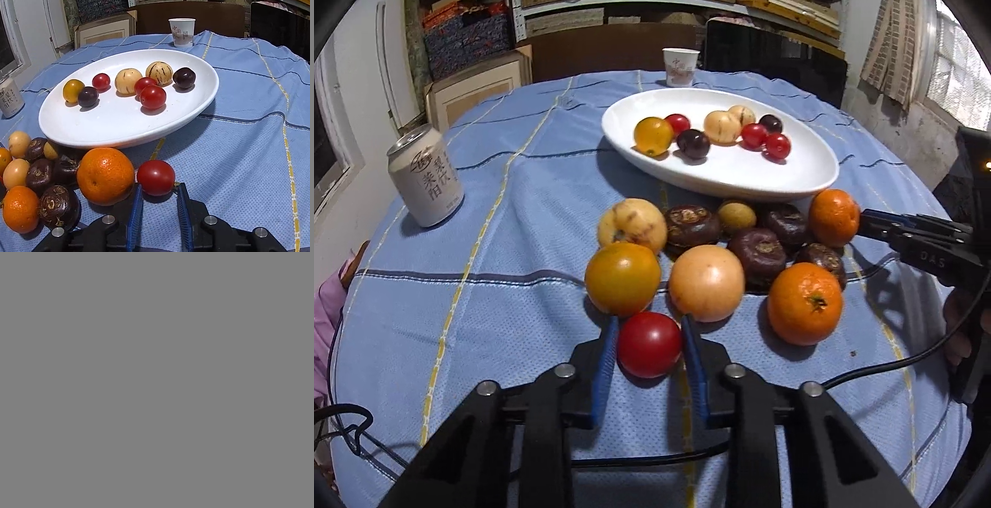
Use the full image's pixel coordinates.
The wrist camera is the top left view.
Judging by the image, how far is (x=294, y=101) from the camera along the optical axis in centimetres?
20.3

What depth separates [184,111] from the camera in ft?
0.64

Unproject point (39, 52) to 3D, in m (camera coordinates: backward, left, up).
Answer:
(-1.120, 0.999, 0.670)

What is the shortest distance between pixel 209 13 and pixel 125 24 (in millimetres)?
653

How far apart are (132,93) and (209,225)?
208 mm

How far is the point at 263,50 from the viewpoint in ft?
1.33

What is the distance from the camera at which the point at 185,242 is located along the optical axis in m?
0.10

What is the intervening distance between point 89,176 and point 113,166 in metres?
0.02

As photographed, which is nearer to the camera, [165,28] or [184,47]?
[184,47]

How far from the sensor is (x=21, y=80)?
1.03 metres

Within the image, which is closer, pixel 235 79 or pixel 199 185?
pixel 199 185

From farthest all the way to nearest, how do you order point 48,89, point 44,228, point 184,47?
1. point 184,47
2. point 48,89
3. point 44,228

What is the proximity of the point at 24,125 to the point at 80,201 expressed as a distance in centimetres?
21.6

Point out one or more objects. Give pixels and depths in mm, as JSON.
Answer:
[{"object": "paper cup", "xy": [182, 31], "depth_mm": 403}, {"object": "white oval plate", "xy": [109, 133], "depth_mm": 188}, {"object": "large orange", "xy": [105, 174], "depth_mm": 113}]

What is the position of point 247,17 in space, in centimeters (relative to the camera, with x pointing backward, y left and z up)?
(-90.2, -64.6, 81.3)

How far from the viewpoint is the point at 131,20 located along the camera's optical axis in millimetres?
1161

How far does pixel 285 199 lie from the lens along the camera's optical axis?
0.11 metres

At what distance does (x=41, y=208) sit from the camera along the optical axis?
108 millimetres
